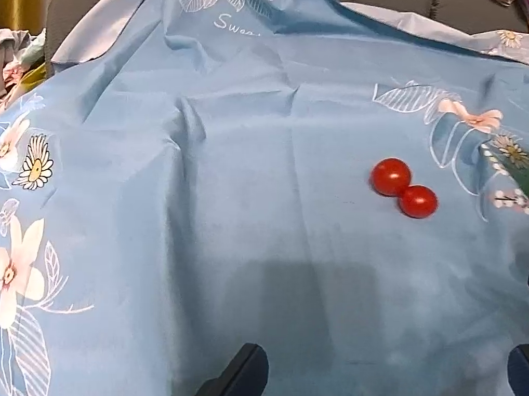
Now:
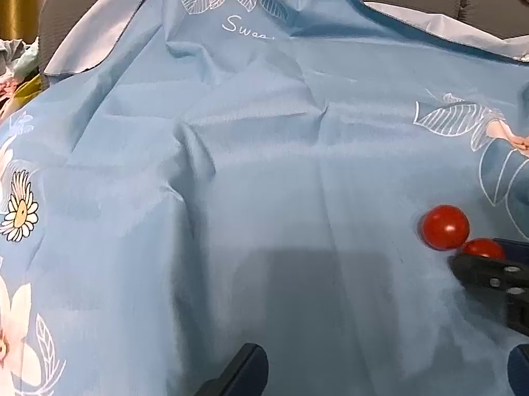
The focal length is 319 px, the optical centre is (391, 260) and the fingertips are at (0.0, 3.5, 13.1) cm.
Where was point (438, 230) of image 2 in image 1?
[384, 178]
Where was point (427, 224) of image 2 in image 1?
[375, 173]
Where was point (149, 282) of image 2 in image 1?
[146, 213]
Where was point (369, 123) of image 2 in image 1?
[335, 101]
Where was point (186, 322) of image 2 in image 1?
[177, 247]
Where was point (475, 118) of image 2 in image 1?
[429, 97]
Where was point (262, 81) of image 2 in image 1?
[247, 68]
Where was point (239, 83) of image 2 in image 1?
[228, 69]
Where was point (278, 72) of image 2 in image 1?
[261, 61]
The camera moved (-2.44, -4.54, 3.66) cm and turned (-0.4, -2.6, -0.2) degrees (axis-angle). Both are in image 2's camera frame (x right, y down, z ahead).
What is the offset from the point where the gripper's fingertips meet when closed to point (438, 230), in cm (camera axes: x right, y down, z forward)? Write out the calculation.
Same point in image 1: (384, 178)
Lens distortion: small
Corrected for the turn = (384, 178) rotated by (0.4, 2.6, 0.2) degrees = (399, 176)
Disparity in y = 176 - 230 = -54 px
Pixels from centre = 176 - 260 = -84 px
Depth = (focal length * move down - pixels from centre * move ahead) / disparity = (319 * (-4.54) - (-84) * 3.66) / (-54) = (-1448.26 - (-307.44)) / (-54) = -1140.82 / (-54) = 21.1 cm
Right of the camera = (x - centre x) * depth / focal length = (438 - 391) * 21.1 / 319 = 3.1 cm
Down from the camera = (y - centre y) * depth / focal length = (230 - 260) * 21.1 / 319 = -2.0 cm
Offset = (right, down, depth) - fingertips = (3.1, -2.0, 21.1) - (0.0, 3.5, 13.1) = (3.1, -5.5, 8.0) cm
Would closing now pinch that exact spot? no
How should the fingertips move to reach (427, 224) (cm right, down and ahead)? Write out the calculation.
Same point in image 1: (375, 173)
Lens distortion: small
Corrected for the turn = (375, 173) rotated by (0.4, 2.6, 0.2) degrees = (390, 171)
Disparity in y = 171 - 224 = -53 px
Pixels from centre = 171 - 260 = -89 px
Depth = (focal length * move down - pixels from centre * move ahead) / disparity = (319 * (-4.54) - (-89) * 3.66) / (-53) = (-1448.26 - (-325.74)) / (-53) = -1122.52 / (-53) = 21.2 cm
Right of the camera = (x - centre x) * depth / focal length = (427 - 391) * 21.2 / 319 = 2.4 cm
Down from the camera = (y - centre y) * depth / focal length = (224 - 260) * 21.2 / 319 = -2.4 cm
Offset = (right, down, depth) - fingertips = (2.4, -2.4, 21.2) - (0.0, 3.5, 13.1) = (2.4, -5.9, 8.1) cm
Would closing now pinch that exact spot? no
